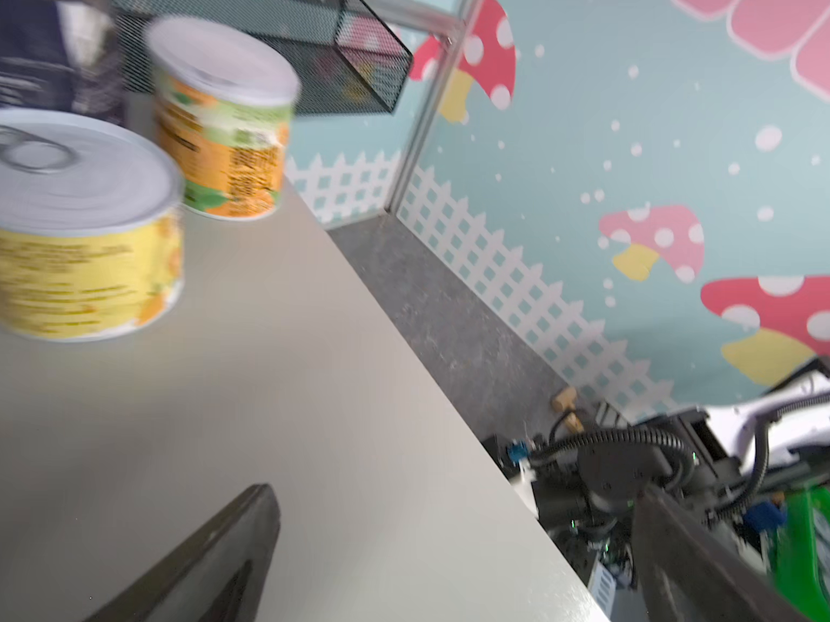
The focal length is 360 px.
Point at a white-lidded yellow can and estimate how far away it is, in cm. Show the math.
Position in the image: (54, 194)
Edge pixels: (54, 111), (54, 340)
Apparent size = 340 − 111 = 229 px
Real size ≈ 9.4 cm
Depth = focal length × real size / apparent size = 360 × 9.4 / 229 = 14.8 cm
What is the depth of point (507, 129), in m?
0.786
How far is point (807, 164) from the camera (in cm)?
54.7
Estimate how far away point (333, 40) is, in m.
0.556
